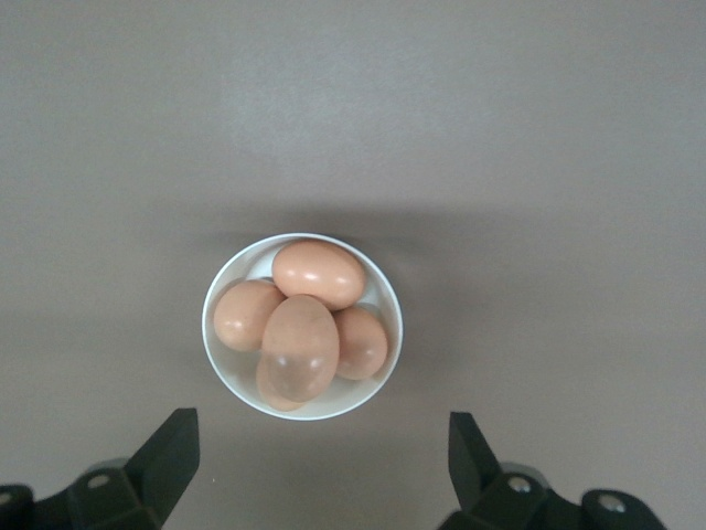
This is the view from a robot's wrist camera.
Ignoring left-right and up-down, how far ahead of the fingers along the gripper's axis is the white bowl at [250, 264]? 4.3 inches
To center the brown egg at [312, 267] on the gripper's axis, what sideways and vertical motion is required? 0.5 inches to the left; 1.9 inches up
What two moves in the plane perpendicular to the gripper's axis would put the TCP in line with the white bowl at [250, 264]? 2.1 inches to the left; 1.9 inches up
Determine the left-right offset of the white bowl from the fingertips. 2.1 inches to the left
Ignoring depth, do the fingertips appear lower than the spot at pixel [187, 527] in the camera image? no
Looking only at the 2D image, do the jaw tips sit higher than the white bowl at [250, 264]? no
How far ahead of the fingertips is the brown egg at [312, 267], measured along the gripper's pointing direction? 3.4 inches
